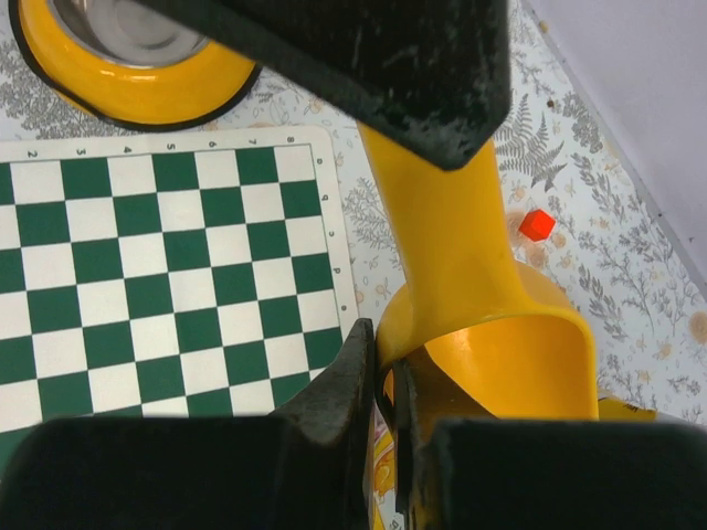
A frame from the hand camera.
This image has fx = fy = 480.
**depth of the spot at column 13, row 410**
Approximately 40.5 centimeters.

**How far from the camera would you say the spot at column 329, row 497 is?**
Approximately 5.2 centimeters.

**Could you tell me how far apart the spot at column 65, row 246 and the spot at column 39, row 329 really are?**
Approximately 7.3 centimeters.

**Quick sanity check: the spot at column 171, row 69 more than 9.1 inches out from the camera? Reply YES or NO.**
YES.

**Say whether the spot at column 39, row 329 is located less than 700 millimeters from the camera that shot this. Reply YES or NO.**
YES.

